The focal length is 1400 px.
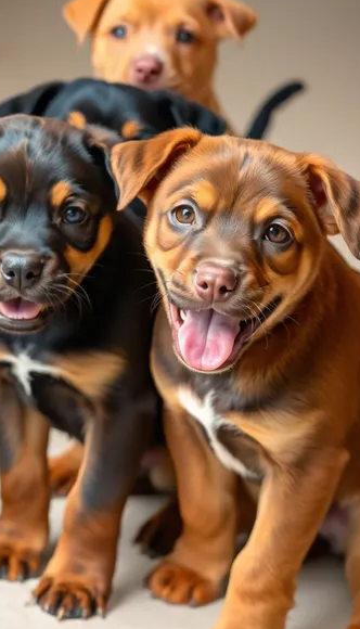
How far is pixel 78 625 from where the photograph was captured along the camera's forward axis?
9.02 ft

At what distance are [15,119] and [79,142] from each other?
131 millimetres

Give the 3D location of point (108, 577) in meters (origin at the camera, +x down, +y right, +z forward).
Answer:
(0.53, -0.14, 2.80)

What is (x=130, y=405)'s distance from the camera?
2.67 m

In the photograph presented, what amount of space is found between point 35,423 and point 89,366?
0.29 metres

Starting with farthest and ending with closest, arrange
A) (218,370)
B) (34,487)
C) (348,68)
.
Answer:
(348,68) → (34,487) → (218,370)

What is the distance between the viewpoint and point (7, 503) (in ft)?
9.48

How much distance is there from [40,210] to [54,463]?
2.99ft

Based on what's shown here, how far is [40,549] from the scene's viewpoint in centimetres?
291

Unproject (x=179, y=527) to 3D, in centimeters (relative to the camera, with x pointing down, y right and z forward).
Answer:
(46, 0, 304)

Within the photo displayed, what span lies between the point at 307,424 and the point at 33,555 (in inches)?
29.5

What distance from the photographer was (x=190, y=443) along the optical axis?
2.70m

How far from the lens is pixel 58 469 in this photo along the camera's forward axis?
3.23 m

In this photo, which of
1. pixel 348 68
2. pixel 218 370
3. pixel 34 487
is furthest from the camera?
pixel 348 68

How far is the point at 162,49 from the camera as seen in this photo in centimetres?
406

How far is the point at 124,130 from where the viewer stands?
309 cm

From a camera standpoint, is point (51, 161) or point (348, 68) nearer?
point (51, 161)

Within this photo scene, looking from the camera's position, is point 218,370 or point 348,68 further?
point 348,68

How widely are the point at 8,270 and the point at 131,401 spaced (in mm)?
385

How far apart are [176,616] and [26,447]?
1.49 ft

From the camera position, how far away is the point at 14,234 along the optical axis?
2.49 m

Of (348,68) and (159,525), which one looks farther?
(348,68)

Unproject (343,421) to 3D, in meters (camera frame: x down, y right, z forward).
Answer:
(0.19, 0.30, 2.55)
